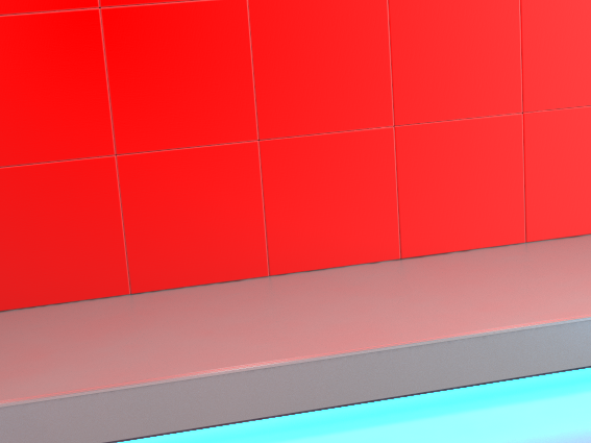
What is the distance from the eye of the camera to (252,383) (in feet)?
8.45

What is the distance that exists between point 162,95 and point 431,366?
1275mm

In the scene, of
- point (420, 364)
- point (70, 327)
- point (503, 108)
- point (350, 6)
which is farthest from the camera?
point (503, 108)

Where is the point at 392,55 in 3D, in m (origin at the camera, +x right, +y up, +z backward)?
(0.35, 0.59, -3.28)

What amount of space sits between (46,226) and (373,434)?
1310 millimetres

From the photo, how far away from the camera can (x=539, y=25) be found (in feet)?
11.1

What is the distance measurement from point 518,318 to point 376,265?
2.39 ft

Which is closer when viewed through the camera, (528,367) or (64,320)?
(528,367)

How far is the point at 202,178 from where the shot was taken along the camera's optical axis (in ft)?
10.6

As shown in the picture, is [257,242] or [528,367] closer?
[528,367]

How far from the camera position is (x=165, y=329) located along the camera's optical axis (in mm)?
2899

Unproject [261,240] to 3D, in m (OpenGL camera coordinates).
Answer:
(-0.12, -0.07, -3.33)

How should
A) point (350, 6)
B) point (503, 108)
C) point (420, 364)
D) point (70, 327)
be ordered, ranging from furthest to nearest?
point (503, 108) > point (350, 6) > point (70, 327) > point (420, 364)

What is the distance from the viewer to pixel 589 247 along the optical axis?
3450 mm

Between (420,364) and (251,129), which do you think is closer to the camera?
(420,364)

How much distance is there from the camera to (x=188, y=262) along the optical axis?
3.29 meters

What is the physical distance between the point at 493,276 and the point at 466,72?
0.75 m

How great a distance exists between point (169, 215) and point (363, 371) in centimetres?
97

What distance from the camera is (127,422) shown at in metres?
2.52

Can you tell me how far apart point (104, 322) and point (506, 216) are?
5.06 feet

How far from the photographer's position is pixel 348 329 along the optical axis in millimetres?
2795

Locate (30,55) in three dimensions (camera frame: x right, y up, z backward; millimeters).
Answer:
(-876, 548, -3010)

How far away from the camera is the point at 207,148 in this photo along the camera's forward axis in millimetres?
3209
